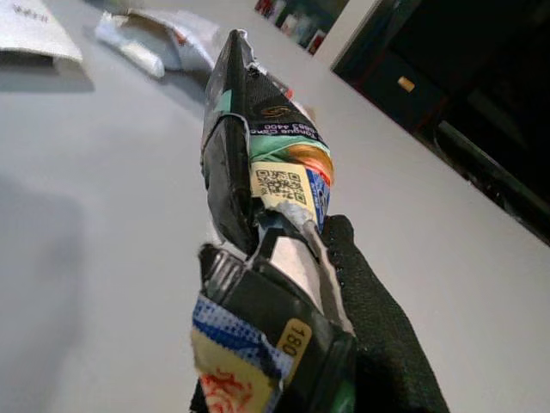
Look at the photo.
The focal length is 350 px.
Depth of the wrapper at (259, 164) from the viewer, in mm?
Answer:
The camera is 77 millimeters from the wrapper at (259, 164).
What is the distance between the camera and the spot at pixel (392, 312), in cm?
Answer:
The depth is 6.4 centimeters.
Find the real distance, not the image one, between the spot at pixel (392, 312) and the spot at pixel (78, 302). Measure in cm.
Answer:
~13.8 centimeters
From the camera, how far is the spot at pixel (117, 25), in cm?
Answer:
I'd estimate 30.1 centimeters.
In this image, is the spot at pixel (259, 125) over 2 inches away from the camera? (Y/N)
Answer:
Y
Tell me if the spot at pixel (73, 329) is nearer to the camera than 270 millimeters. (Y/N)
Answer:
Y
